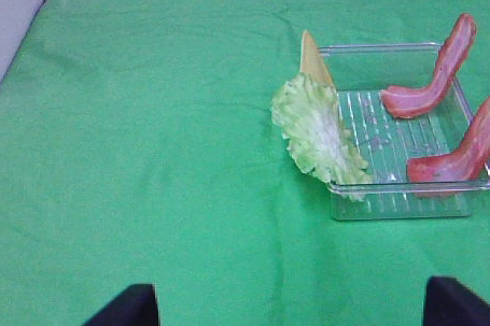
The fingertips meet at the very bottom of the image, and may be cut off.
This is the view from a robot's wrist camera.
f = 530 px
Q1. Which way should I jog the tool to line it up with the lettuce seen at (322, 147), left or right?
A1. I'd say right.

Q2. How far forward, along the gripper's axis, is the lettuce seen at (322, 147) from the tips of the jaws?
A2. I'd say 30.8cm.

